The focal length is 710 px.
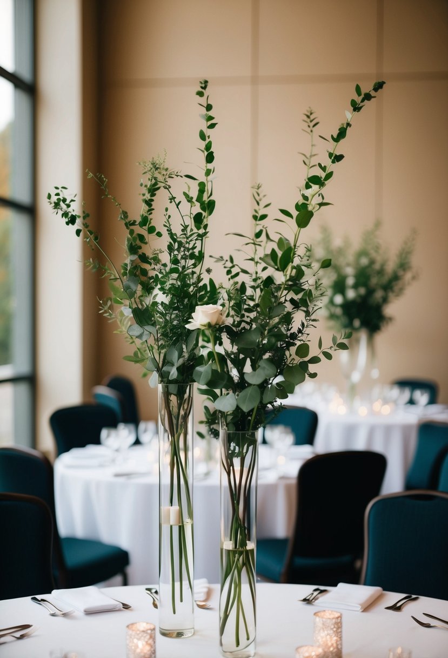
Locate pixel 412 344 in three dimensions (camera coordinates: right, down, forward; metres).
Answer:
(1.93, 0.16, 7.28)

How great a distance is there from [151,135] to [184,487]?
639 cm

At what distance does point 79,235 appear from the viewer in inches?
66.4

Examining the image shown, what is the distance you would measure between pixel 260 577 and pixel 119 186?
198 inches

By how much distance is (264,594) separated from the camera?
6.33ft

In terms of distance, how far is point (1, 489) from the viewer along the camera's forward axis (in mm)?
3348

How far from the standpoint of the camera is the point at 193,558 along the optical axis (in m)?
1.61

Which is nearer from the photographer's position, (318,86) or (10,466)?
(10,466)

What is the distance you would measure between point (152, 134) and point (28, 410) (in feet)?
10.3

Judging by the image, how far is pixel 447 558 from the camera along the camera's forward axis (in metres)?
2.28

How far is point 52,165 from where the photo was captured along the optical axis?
6.70m

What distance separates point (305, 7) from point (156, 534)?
5.81m

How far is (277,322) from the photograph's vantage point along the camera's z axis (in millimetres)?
1519

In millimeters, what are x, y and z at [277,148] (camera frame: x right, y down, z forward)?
(556, -1874, 7367)

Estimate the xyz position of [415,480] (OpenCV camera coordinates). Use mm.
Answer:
(1379, 1090, 5094)

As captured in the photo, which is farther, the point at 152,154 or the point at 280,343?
the point at 152,154

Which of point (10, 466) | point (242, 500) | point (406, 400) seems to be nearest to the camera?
point (242, 500)

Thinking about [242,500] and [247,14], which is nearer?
[242,500]

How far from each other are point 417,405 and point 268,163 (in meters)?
2.89

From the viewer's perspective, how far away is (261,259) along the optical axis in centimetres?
155

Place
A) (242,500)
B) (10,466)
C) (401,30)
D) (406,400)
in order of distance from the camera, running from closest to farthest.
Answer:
1. (242,500)
2. (10,466)
3. (406,400)
4. (401,30)

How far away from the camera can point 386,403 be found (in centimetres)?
596

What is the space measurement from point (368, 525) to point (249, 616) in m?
0.95
